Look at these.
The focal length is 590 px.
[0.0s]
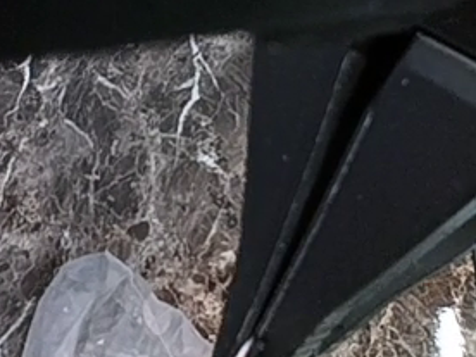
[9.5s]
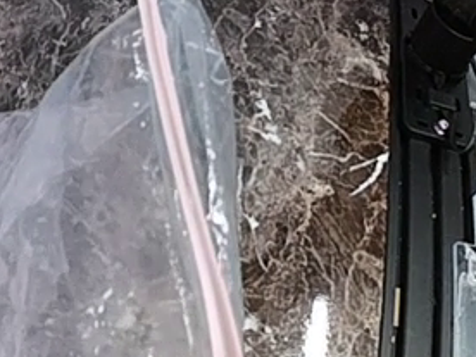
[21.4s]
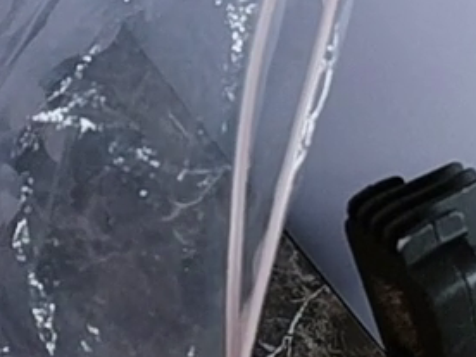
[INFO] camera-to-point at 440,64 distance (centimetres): 62.0
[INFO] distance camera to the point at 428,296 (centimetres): 9.9
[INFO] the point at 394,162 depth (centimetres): 67.2
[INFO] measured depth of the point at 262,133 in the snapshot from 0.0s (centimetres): 9.2
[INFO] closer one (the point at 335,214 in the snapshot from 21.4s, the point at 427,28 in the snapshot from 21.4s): point at 427,28 in the snapshot from 21.4s
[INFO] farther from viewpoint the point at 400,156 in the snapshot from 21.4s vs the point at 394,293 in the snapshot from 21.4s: point at 400,156 in the snapshot from 21.4s
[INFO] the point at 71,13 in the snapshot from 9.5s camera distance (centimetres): 48.2
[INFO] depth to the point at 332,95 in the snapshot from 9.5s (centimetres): 50.0
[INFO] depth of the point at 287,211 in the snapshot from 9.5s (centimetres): 43.1
